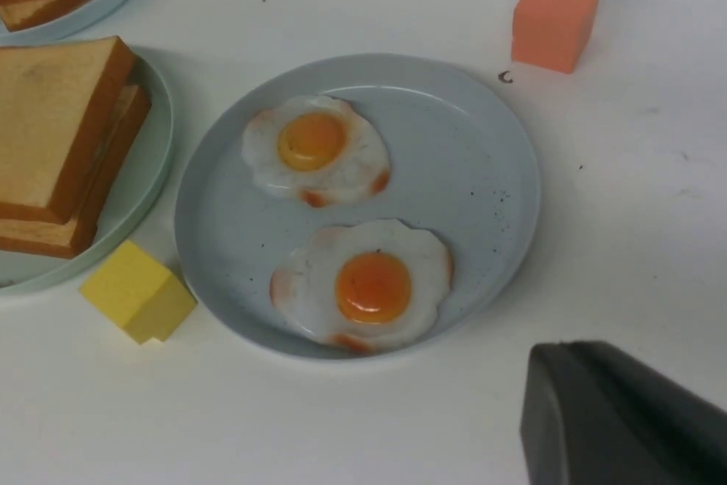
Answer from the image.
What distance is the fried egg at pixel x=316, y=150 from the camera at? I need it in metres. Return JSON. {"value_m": 0.366}
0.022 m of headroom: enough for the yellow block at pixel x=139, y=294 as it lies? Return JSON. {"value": false}
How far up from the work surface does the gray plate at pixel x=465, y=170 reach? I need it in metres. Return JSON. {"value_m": 0.016}
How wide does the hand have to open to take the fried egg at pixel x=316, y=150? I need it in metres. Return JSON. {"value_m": 0.078}
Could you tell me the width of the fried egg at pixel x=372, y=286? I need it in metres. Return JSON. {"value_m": 0.089}
